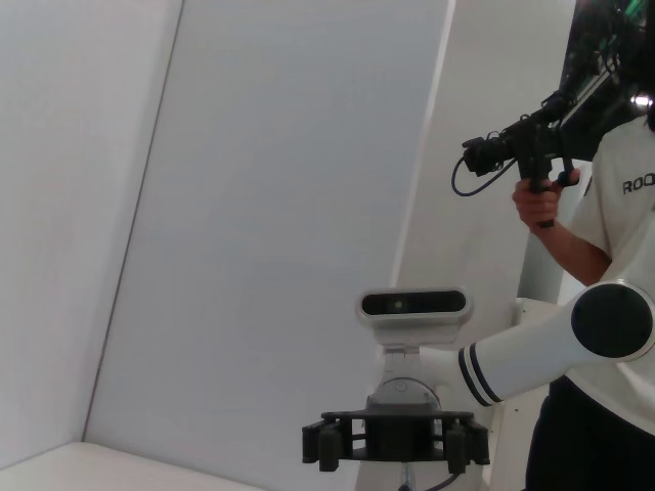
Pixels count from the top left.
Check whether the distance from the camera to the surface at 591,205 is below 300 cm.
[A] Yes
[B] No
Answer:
A
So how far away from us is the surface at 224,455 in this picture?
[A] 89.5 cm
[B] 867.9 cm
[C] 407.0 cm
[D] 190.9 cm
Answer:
A
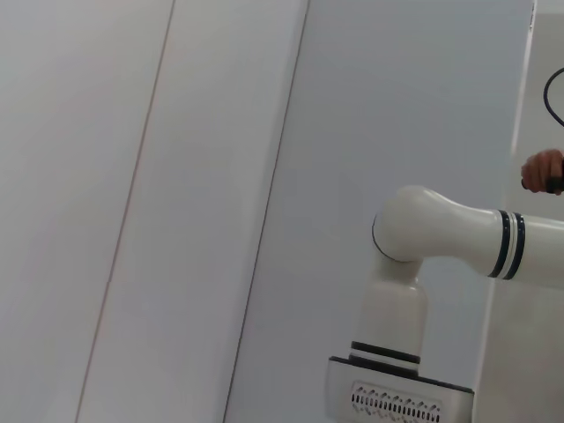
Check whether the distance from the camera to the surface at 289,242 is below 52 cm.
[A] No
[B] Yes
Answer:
A
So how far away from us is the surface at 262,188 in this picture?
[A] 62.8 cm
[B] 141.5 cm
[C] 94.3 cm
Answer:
C
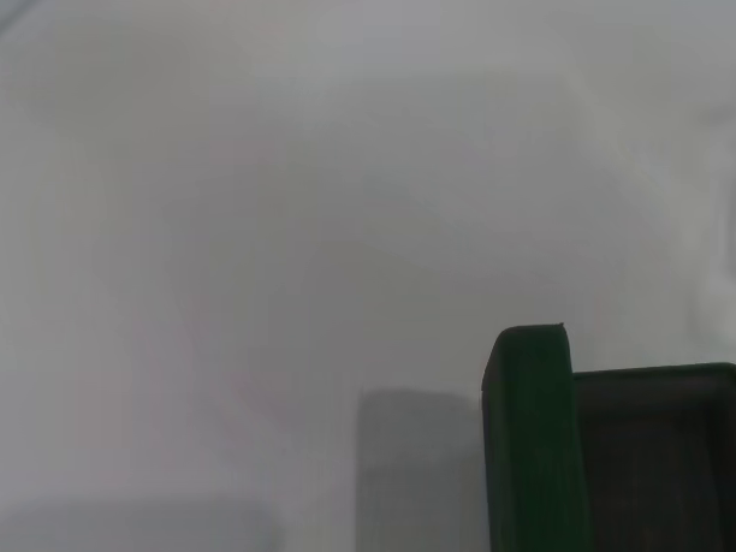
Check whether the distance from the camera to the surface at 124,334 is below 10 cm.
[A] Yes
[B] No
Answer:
B
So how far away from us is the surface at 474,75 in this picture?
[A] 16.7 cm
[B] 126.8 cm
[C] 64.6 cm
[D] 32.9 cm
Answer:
D
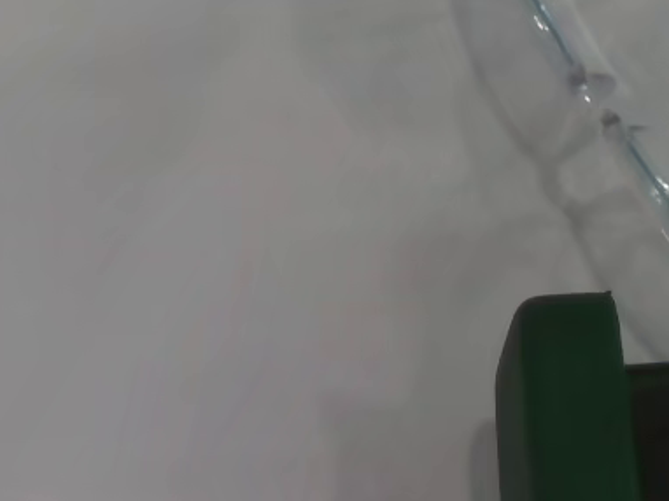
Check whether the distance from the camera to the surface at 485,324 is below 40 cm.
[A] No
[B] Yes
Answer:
B
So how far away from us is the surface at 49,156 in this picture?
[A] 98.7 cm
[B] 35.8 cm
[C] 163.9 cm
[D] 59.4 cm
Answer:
B
